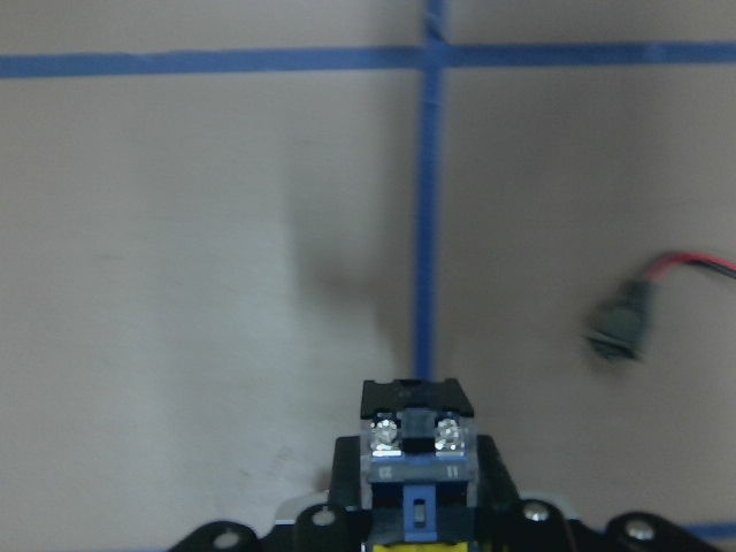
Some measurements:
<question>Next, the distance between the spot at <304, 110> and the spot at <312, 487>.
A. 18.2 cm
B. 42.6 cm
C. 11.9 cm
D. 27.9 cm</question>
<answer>A</answer>
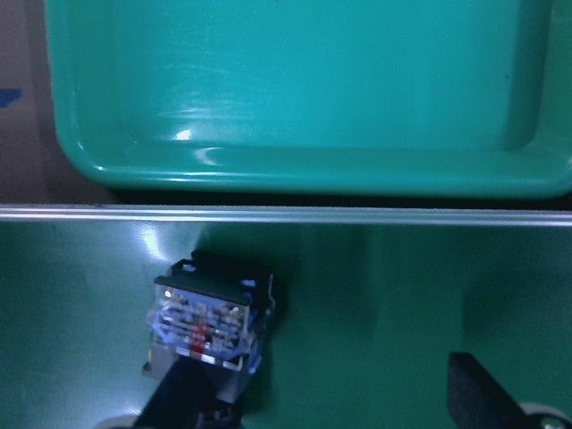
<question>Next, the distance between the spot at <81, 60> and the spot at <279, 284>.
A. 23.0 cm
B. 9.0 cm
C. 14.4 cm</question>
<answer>C</answer>
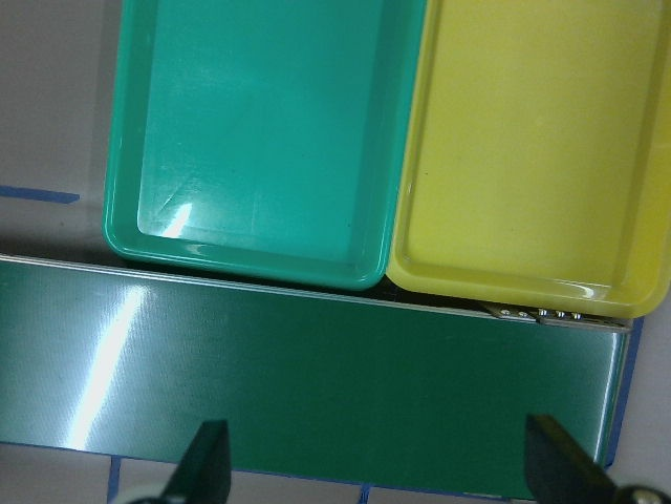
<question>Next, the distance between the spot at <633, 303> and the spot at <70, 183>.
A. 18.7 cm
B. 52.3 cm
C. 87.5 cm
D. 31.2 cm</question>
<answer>B</answer>
